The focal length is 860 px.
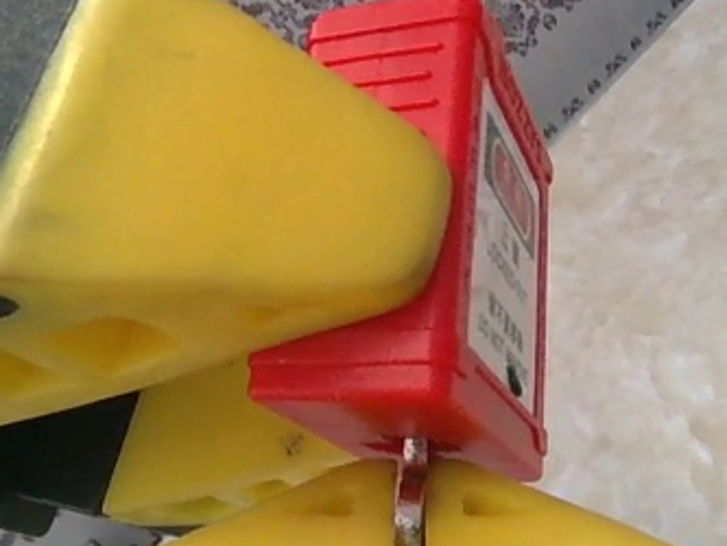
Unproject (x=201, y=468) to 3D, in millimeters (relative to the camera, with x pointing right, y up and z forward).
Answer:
(-22, -27, 123)

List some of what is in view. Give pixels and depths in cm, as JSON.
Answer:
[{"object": "small silvery key", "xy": [411, 490], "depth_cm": 8.4}]

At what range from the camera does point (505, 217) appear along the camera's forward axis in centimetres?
9.1

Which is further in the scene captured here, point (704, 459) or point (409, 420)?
point (704, 459)

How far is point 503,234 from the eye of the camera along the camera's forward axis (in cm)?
9.0

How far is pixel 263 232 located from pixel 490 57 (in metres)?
0.034

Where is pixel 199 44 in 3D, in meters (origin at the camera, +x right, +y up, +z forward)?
(-0.014, 0.020, 0.074)

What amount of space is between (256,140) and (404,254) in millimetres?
16

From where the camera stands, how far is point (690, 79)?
0.605 metres

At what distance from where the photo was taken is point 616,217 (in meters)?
0.556

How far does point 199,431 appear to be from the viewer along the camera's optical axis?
0.125 m

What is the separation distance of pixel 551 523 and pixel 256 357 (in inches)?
1.19

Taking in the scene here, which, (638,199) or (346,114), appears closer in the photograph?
(346,114)

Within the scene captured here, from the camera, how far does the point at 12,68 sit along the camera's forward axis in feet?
0.243

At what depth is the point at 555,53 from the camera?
0.744 m

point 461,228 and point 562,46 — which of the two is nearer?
point 461,228

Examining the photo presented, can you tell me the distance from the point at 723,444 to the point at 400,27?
36.3 centimetres

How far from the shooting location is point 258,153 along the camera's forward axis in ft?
0.239
